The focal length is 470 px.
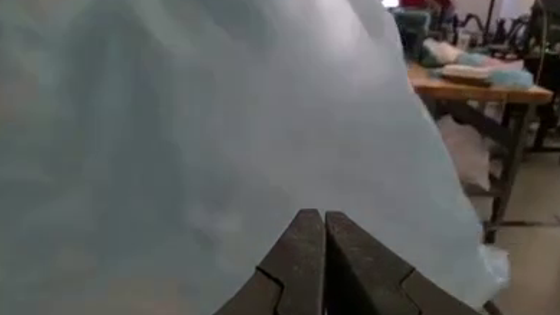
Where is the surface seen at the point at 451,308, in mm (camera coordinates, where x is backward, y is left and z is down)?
(-60, -22, 20)

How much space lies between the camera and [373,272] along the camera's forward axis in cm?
7.1

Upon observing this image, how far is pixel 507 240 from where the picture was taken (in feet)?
9.332

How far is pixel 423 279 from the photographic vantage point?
0.225 feet

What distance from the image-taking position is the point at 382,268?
0.236 feet

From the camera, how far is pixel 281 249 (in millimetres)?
79

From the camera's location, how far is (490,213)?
2979mm

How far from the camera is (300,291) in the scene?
0.213 ft

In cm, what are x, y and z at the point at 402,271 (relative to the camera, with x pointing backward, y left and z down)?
(-7.1, -1.9, 1.8)

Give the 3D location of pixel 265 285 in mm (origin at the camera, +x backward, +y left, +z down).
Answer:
(-67, 2, 18)

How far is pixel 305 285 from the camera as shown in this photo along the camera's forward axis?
6.7 cm

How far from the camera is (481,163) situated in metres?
2.639
